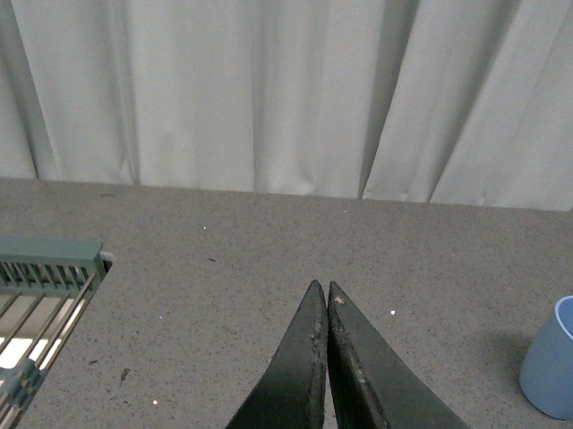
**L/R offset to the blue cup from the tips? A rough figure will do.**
right 9 inches

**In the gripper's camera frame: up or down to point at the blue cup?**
down

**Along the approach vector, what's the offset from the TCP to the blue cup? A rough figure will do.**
~5 inches

